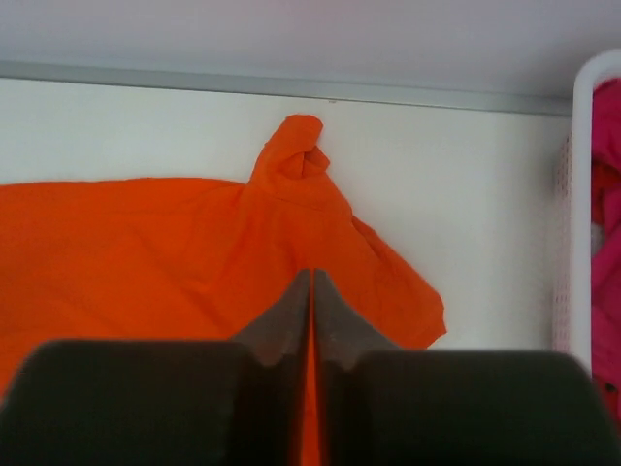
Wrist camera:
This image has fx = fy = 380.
> Compute the depth of point x=535, y=386 in camera coordinates. [mm] A rough figure will do. Reply in plain English.
Roughly 31 mm from the viewpoint.
> Distance of point x=369, y=337 from the lens? [mm] A rough figure will do. Reply in plain English.
Close to 83 mm.
> Based on this photo, what's the distance between point x=65, y=445 and point x=535, y=386? [mm] A rough figure will do. Reply in plain English.
About 38 mm, straight-line.
